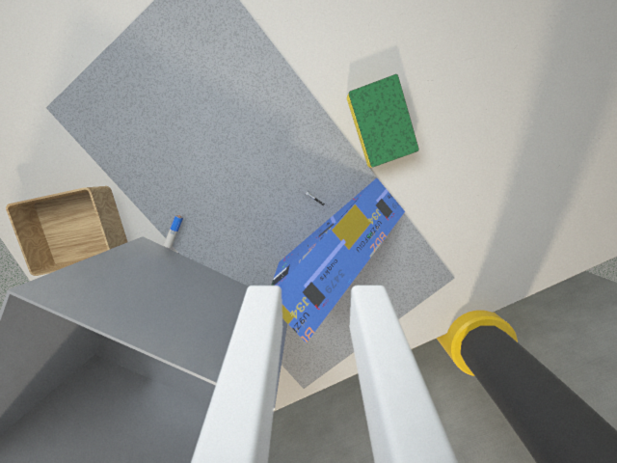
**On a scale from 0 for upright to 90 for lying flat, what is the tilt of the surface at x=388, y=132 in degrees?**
approximately 90 deg

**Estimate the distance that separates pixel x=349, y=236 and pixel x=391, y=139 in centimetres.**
approximately 13 centimeters

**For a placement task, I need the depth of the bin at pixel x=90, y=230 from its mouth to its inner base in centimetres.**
approximately 4 centimeters

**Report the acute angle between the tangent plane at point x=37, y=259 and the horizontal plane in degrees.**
approximately 90 deg

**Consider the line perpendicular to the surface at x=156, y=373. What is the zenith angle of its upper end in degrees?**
approximately 0 deg

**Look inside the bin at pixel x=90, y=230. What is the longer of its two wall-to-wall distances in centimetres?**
approximately 10 centimeters

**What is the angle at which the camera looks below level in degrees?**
approximately 79 deg

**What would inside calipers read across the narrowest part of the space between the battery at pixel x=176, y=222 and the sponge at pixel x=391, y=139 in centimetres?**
approximately 25 centimeters

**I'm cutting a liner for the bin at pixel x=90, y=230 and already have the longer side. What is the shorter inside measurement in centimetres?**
approximately 9 centimeters

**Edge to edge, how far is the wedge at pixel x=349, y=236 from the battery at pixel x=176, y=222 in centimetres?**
approximately 14 centimeters

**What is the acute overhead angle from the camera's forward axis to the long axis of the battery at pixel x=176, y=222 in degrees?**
approximately 23 deg

